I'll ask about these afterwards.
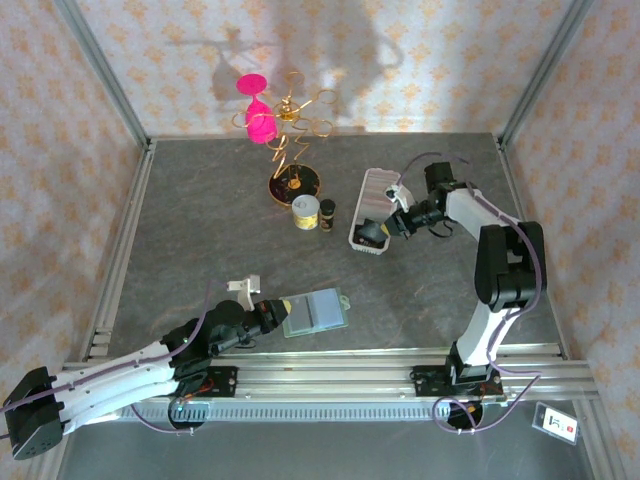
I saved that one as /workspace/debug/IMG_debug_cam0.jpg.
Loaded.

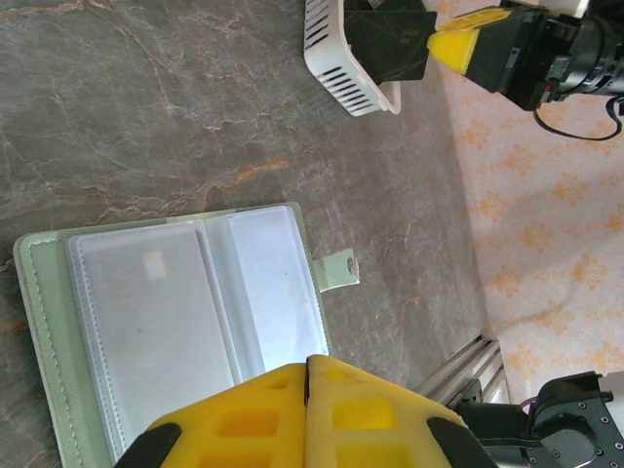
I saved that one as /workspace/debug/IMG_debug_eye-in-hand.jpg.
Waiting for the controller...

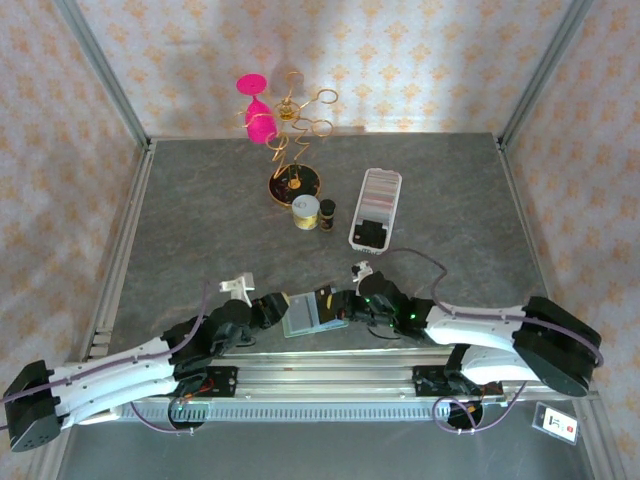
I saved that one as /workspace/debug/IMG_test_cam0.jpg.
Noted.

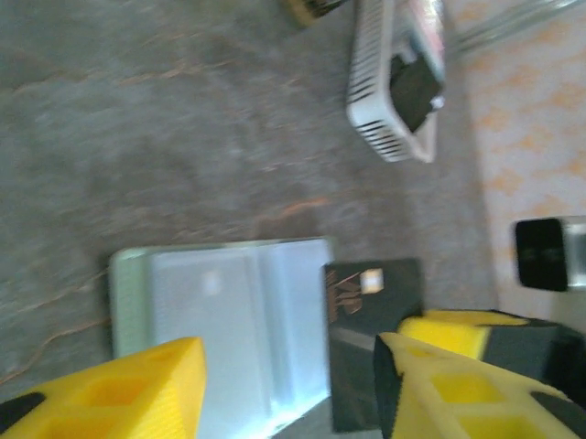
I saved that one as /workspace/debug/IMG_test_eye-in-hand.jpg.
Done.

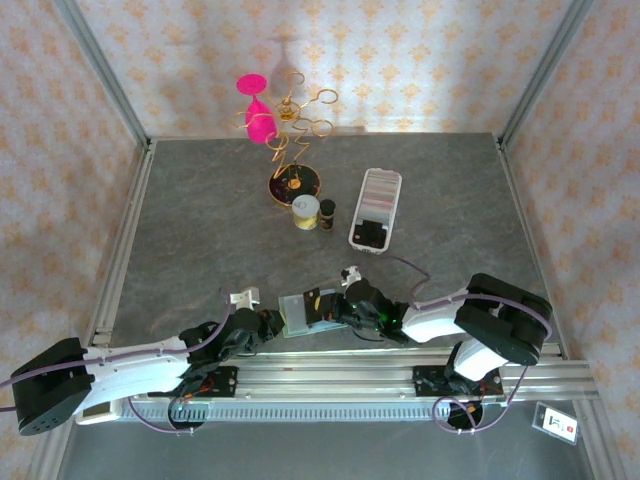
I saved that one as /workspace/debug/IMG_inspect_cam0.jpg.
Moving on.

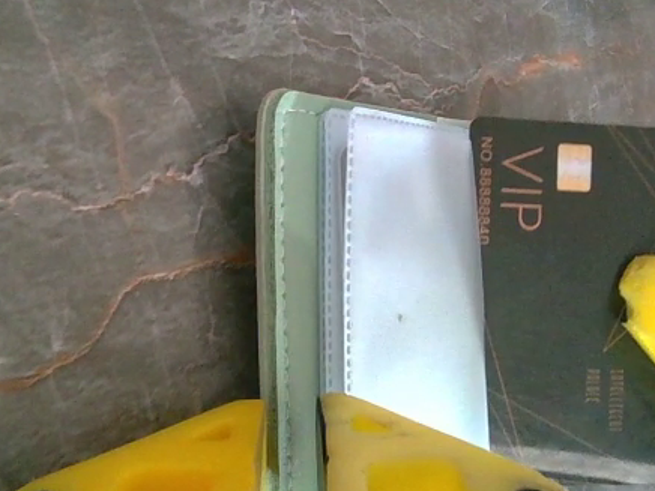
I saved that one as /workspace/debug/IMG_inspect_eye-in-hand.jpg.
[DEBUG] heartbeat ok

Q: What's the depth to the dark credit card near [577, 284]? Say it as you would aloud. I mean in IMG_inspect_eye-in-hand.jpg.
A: One hundred forty-one millimetres.
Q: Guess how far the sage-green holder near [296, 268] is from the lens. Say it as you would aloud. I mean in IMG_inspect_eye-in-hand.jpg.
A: Ninety-eight millimetres.
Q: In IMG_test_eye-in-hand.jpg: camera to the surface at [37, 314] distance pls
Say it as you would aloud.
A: One hundred twenty-four millimetres.
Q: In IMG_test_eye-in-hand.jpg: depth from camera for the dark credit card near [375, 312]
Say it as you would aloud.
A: One hundred eighty-three millimetres.
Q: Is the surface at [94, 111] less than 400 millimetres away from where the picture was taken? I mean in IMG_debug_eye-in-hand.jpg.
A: Yes.
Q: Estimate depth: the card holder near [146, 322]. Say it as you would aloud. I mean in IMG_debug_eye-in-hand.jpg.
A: One hundred forty-three millimetres.
